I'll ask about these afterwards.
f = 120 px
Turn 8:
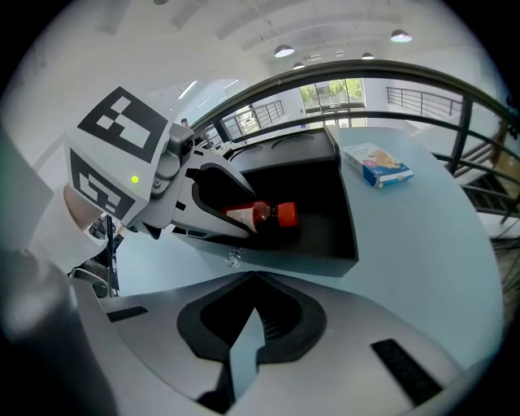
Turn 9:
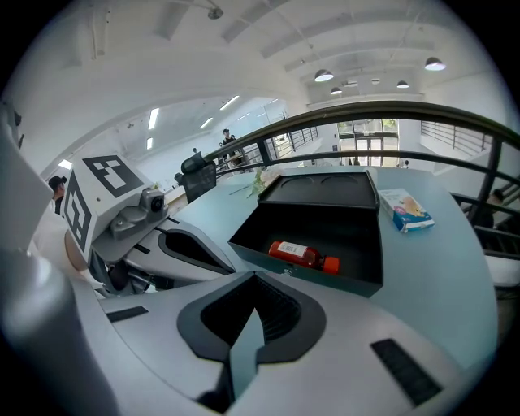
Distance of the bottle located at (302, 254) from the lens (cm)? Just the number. 16.1
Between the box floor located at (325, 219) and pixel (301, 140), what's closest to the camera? box floor located at (325, 219)
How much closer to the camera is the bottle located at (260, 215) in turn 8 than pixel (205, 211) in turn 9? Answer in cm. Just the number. 41.3
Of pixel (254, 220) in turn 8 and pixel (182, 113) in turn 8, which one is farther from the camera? pixel (182, 113) in turn 8
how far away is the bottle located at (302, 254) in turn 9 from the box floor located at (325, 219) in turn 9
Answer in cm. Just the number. 9.8
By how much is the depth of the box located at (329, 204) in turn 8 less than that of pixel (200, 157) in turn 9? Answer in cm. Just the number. 95.9
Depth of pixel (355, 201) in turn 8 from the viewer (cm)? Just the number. 15.9
